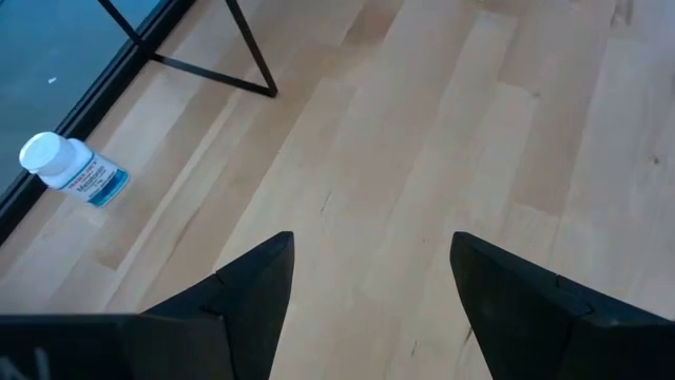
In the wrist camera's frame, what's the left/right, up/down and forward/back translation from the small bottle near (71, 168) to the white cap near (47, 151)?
Left 1.1 centimeters / up 1.5 centimeters / back 1.4 centimeters.
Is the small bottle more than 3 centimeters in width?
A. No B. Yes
B
